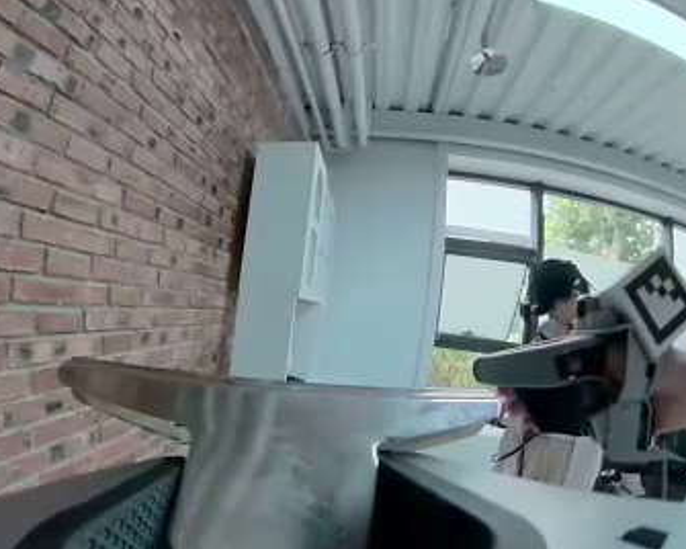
Find the depth of the surface at [529, 107].
Options: 2.22 metres | 1.32 metres | 3.73 metres
=> 2.22 metres
How far back from the lens is the surface at [216, 220]?
Options: 6.18 metres | 3.46 metres | 1.93 metres | 1.08 metres
=> 1.08 metres
What's the distance to the surface at [408, 474] from the camera position?
Options: 0.04 metres | 0.09 metres
=> 0.09 metres
What is the depth separation between the surface at [273, 136] and the surface at [506, 265], the farther of the two?
Options: 1.24 metres | 0.41 metres | 2.16 metres | 0.71 metres
=> 1.24 metres
The surface at [449, 189]: more than 5 metres from the lens or not?
Options: No | Yes
=> No
What's the distance between the surface at [216, 220] and the surface at [273, 136]?
Options: 1.53 metres | 6.22 metres | 3.08 metres | 0.76 metres
=> 0.76 metres
Say the depth of the surface at [412, 400].
Options: 0.18 metres | 0.10 metres | 0.33 metres | 0.58 metres
=> 0.10 metres
